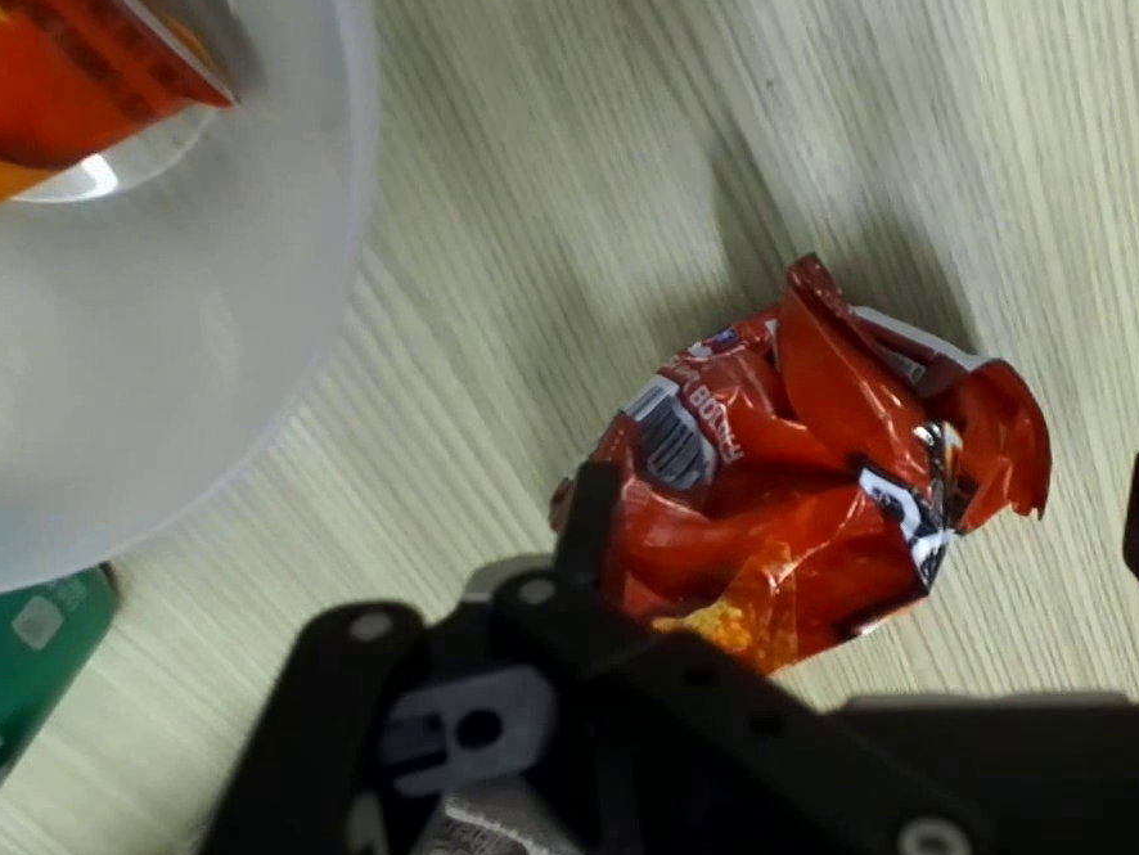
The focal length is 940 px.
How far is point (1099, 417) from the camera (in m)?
0.28
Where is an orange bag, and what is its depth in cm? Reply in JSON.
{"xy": [39, 95], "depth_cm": 18.2}
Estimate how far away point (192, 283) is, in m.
0.23
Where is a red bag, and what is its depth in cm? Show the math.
Pixel: (801, 475)
Opposite edges: (700, 341), (907, 607)
Size in pixels = sqrt((907 - 700)**2 + (607 - 341)**2) = 337 px
True size ~ 8.1 cm
Distance from the camera = focal length * true size / size in pixels = 940 * 8.1 / 337 = 22.6 cm
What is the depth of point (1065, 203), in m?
0.25
